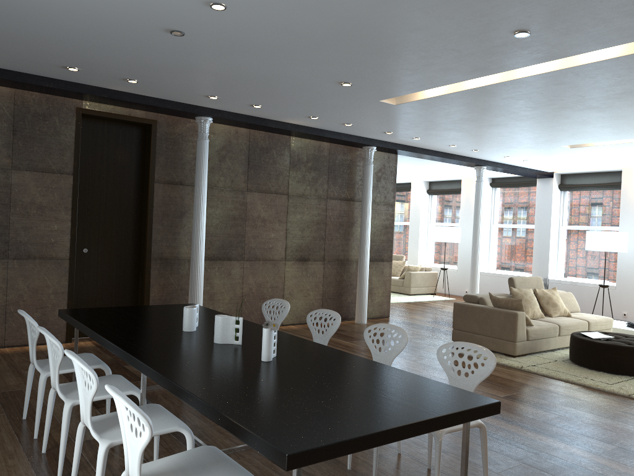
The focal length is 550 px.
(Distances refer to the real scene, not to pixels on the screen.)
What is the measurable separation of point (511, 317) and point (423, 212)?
850cm

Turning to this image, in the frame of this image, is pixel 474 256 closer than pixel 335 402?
No

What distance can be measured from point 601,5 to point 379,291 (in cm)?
660

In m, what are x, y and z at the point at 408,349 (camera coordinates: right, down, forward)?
(1.19, 1.45, 7.15)

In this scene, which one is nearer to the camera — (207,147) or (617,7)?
(617,7)

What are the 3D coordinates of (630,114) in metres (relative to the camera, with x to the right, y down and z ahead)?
(3.62, -1.43, 6.34)

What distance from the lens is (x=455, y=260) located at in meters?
14.5

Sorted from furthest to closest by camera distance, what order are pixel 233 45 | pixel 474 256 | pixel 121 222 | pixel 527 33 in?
pixel 474 256 → pixel 121 222 → pixel 233 45 → pixel 527 33

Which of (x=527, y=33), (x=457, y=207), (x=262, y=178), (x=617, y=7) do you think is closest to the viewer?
(x=617, y=7)

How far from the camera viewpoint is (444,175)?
13.5m

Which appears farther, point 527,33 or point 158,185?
point 158,185

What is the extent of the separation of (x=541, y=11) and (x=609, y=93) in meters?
2.39

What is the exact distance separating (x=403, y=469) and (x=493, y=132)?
5623 millimetres

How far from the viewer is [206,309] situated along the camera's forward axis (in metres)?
4.91

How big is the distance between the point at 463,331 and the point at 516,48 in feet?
13.8

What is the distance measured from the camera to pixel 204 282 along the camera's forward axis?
7.59 meters

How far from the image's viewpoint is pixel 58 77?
5.90 meters

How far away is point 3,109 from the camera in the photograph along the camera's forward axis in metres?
6.06

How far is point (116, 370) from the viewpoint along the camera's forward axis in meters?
5.44

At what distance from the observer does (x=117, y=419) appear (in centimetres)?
290

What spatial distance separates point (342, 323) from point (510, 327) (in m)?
2.85

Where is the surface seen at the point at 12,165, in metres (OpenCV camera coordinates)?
(-3.40, -0.81, 6.14)

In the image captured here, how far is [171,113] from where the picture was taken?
7056mm
